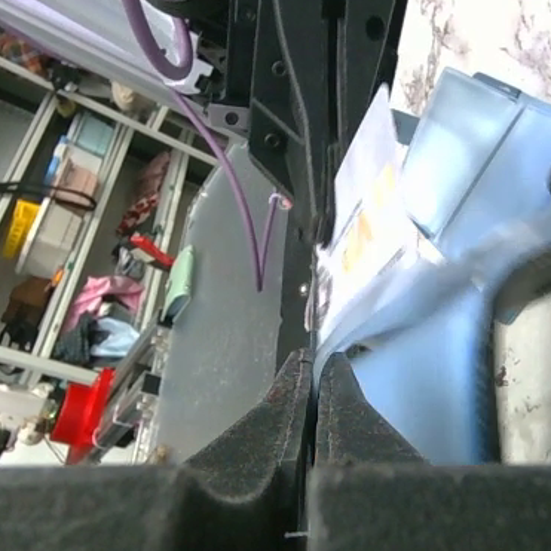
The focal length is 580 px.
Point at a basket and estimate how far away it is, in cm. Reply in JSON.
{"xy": [25, 211], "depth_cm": 222.8}
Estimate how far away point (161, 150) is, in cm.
302.7
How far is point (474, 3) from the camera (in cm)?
43.5
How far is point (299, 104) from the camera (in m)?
0.21
